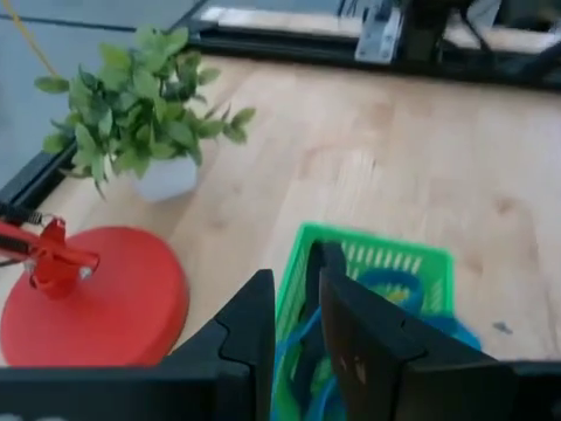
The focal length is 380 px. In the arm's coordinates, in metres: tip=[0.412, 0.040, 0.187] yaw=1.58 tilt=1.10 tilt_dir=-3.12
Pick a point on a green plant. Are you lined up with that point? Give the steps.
Green plant: pixel (132, 123)
Spot straight below the gripper: below the image
Offset right in the image ≈ -0.113 m
Offset up in the image ≈ 0.198 m
Image right, in the arm's axes = (cos(yaw), sin(yaw)) = (cos(1.58), sin(1.58)) = (-0.009, 1.000)
Image up, in the arm's axes = (-sin(yaw), cos(yaw)) = (-1.000, -0.009)
Move = offset right × image right + offset up × image up = -0.113 × (-0.009, 1.000) + 0.198 × (-1.000, -0.009) = (-0.197, -0.115) m
Goal = tip + move = (0.412, 0.040) + (-0.197, -0.115) = (0.215, -0.075) m
Length of the move = √((-0.197)² + (-0.115)²) = 0.228 m
Lined up (within 0.02 m)? 0.228 ≥ 0.02, so no
